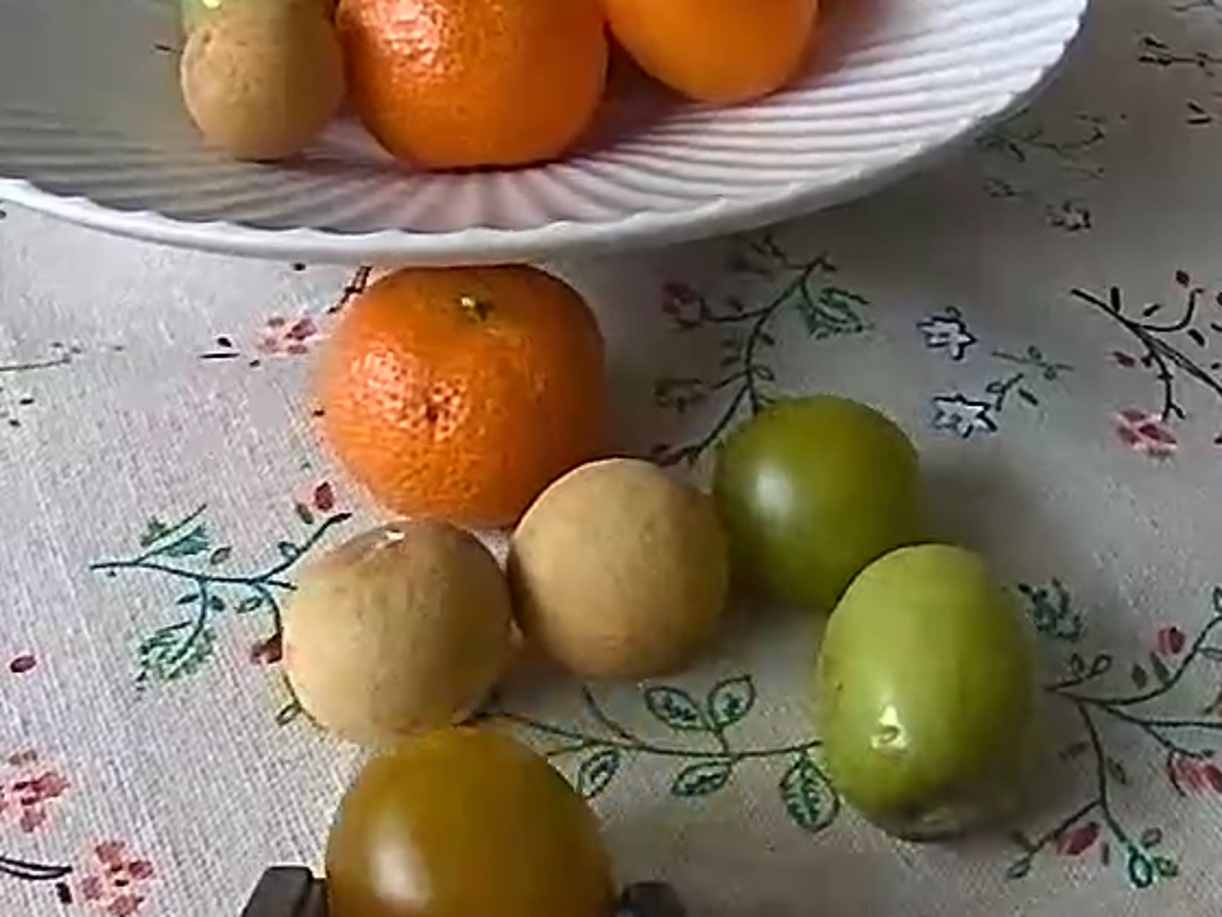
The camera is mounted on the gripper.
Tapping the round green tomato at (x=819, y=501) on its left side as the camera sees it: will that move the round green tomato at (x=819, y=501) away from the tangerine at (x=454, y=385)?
Yes.
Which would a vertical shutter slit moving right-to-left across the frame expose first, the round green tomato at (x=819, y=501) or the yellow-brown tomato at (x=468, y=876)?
The round green tomato.
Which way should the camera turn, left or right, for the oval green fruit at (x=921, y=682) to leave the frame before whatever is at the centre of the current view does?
Left.
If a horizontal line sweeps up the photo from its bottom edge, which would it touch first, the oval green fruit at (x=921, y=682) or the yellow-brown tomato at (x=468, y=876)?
The yellow-brown tomato.
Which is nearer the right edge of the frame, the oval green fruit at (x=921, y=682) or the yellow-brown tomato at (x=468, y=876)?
The oval green fruit.
